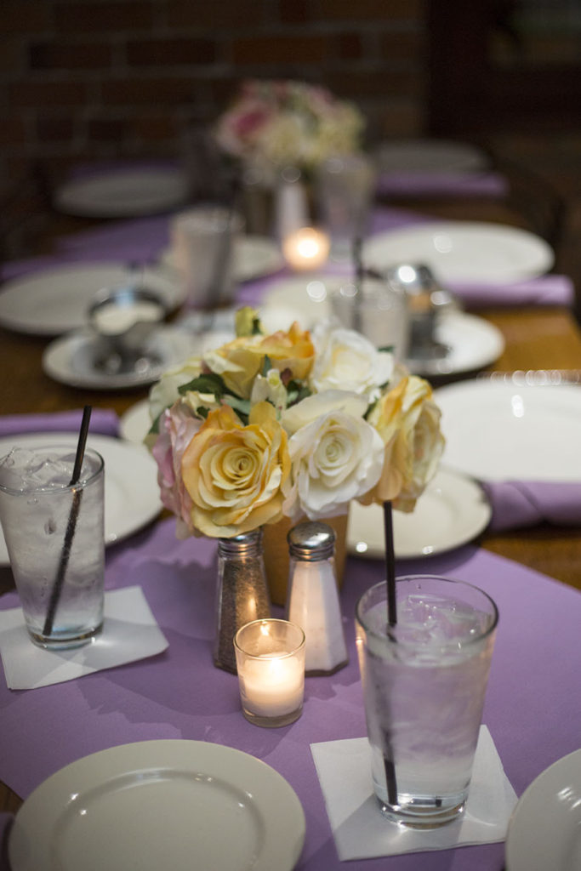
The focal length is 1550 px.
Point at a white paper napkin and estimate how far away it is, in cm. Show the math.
Position in the image: (390, 835)
Edge pixels: (325, 799), (511, 809)
Apparent size = sqrt((511 - 325)**2 + (809 - 799)**2) = 186 px
Physical size ~ 11.7 cm
Distance = focal length * physical size / apparent size = 1550 * 11.7 / 186 = 97.5 cm
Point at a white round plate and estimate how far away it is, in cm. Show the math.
Position in the image: (464, 251)
Edge pixels: (364, 246), (552, 256)
Apparent size = sqrt((552 - 364)**2 + (256 - 246)**2) = 188 px
Physical size ~ 26.4 cm
Distance = focal length * physical size / apparent size = 1550 * 26.4 / 188 = 217.7 cm
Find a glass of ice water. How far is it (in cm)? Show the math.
Position in the image: (425, 693)
Edge pixels: (420, 826), (429, 575)
Apparent size = sqrt((429 - 420)**2 + (826 - 575)**2) = 251 px
Physical size ~ 15.2 cm
Distance = focal length * physical size / apparent size = 1550 * 15.2 / 251 = 93.9 cm
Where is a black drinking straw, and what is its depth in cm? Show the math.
Position in the image: (391, 622)
Edge pixels: (389, 502), (391, 802)
Apparent size = sqrt((391 - 389)**2 + (802 - 502)**2) = 300 px
Physical size ~ 18.6 cm
Distance = focal length * physical size / apparent size = 1550 * 18.6 / 300 = 96.1 cm
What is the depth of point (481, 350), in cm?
172.8
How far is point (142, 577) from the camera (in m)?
1.23
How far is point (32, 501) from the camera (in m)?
1.08
